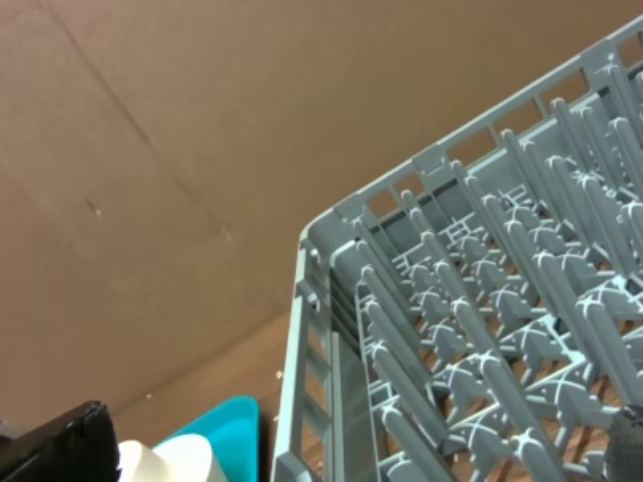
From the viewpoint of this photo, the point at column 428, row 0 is 0.533 meters away.
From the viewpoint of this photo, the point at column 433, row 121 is 0.578 meters away.
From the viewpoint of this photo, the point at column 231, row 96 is 0.566 meters away.
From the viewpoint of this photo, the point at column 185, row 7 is 0.534 meters away.
